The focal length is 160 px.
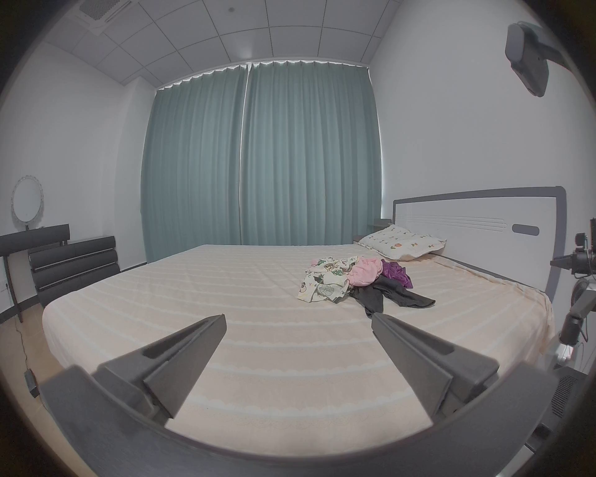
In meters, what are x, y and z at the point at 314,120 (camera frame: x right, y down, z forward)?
(0.209, -1.410, 1.667)

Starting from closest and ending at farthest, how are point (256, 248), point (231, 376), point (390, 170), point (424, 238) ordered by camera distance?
1. point (231, 376)
2. point (424, 238)
3. point (256, 248)
4. point (390, 170)

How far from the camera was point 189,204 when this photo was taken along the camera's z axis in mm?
1803

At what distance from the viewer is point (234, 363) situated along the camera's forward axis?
255 mm

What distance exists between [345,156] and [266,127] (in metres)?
1.005

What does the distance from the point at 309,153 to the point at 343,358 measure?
6.249 ft

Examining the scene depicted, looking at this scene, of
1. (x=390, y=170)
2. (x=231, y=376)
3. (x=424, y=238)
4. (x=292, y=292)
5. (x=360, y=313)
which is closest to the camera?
(x=231, y=376)

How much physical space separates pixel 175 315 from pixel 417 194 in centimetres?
170.5

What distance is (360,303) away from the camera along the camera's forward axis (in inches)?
19.18

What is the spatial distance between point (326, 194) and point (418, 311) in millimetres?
1590

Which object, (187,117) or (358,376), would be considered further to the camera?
(187,117)

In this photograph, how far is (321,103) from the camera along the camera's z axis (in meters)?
1.627

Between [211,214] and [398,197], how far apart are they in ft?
6.946

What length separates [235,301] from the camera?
1.649ft

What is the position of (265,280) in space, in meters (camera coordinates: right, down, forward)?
(-0.138, 0.183, 0.679)

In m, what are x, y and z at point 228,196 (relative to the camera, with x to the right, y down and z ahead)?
(-0.810, -0.503, 1.792)

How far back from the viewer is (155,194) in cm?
177.1

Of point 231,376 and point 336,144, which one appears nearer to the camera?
point 231,376

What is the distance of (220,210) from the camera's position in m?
1.818

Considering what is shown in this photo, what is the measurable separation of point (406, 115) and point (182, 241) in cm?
294.1

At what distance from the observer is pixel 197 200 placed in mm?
1797

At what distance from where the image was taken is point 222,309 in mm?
445
